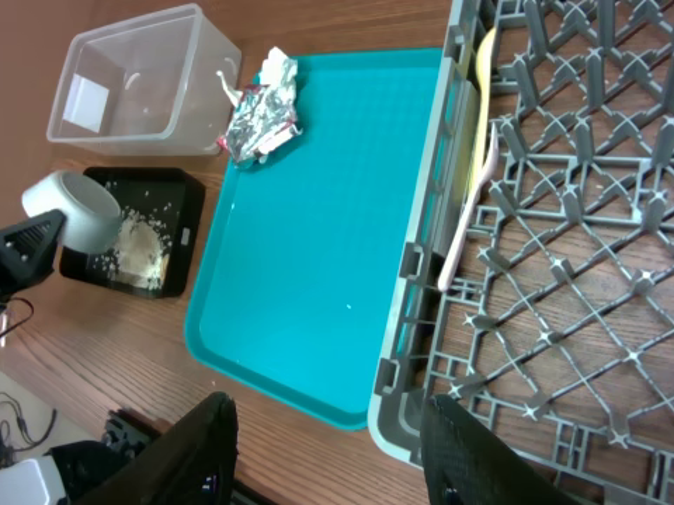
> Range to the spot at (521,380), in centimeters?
39.4
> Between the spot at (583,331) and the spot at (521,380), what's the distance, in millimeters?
65
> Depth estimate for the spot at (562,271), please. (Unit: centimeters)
32.5
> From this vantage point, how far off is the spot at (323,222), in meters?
0.535
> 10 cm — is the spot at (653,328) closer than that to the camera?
No.
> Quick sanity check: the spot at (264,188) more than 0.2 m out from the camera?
Yes.
